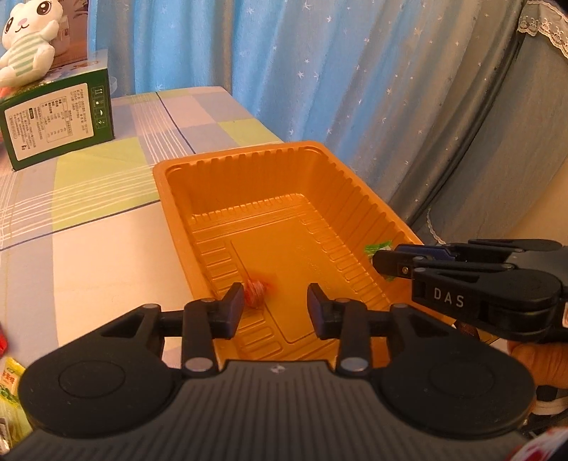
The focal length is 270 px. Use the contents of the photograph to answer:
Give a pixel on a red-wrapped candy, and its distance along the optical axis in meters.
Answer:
(256, 292), 0.232 meters

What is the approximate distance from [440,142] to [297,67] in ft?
2.412

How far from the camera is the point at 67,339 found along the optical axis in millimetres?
165

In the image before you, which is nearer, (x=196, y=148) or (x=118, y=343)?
(x=118, y=343)

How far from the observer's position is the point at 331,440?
37mm

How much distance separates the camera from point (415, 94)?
2.549 ft

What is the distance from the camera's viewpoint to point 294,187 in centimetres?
35.1

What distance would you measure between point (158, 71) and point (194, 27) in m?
0.162

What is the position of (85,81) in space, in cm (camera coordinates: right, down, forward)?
(-28.3, -21.2, 27.3)

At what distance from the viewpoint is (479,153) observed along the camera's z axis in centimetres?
79.0

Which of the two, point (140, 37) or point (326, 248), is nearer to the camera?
point (326, 248)

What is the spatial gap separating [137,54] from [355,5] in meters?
0.614

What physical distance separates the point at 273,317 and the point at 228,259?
0.246 feet

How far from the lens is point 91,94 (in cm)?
29.3

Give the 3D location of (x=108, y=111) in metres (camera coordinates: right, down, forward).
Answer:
(-0.266, -0.180, 0.331)

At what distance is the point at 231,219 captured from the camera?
0.995ft

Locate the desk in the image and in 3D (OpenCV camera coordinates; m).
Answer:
(89, 248), at (-0.201, 0.026, 0.233)

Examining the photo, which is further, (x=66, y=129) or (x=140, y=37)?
(x=140, y=37)

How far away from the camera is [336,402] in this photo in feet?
0.154
